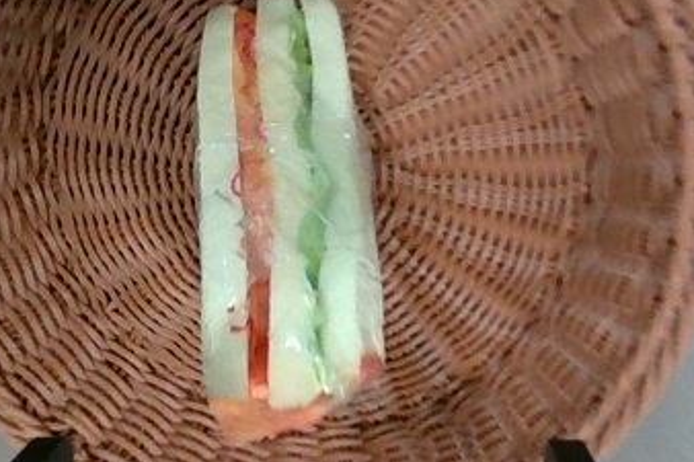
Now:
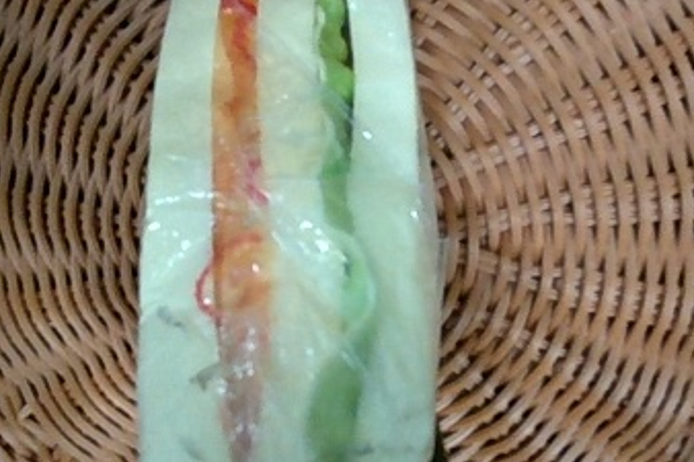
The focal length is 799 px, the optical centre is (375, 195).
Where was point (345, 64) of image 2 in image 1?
[307, 62]
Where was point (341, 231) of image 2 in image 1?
[307, 150]
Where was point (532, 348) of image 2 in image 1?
[438, 231]
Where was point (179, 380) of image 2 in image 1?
[229, 225]
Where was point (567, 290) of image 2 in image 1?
[457, 193]
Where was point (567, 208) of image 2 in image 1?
[452, 141]
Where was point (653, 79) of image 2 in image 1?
[500, 57]
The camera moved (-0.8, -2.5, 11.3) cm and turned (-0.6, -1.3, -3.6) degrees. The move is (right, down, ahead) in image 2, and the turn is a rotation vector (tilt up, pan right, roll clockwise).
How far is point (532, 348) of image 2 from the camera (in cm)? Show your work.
In image 1: (438, 231)
Lens distortion: small
Corrected for the turn = (438, 231) rotated by (0.6, 1.3, 3.6) degrees = (454, 227)
Shift in y = 227 − 348 = -121 px
Pixels from centre = 227 − 195 = 32 px
Depth = (focal length × move down − pixels from centre × move ahead) / shift = (799 × (-2.5) − 32 × 11.3) / (-121) = (-1997.5 − 361.6) / (-121) = -2359.1 / (-121) = 19.5 cm
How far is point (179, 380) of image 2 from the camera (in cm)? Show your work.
In image 1: (229, 225)
Lens distortion: small
Corrected for the turn = (229, 225) rotated by (0.6, 1.3, 3.6) degrees = (246, 208)
Shift in y = 208 − 380 = -172 px
Pixels from centre = 208 − 195 = 13 px
Depth = (focal length × move down − pixels from centre × move ahead) / shift = (799 × (-2.5) − 13 × 11.3) / (-172) = (-1997.5 − 146.9) / (-172) = -2144.4 / (-172) = 12.5 cm
